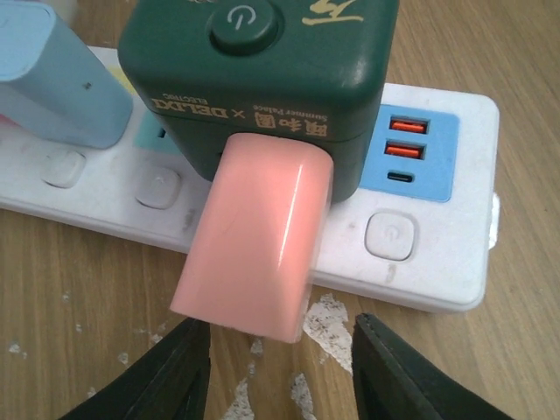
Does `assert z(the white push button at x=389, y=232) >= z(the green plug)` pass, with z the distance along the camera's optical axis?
yes

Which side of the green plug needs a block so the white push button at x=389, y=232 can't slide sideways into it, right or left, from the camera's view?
right

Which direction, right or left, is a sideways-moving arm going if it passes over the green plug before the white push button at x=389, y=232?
right

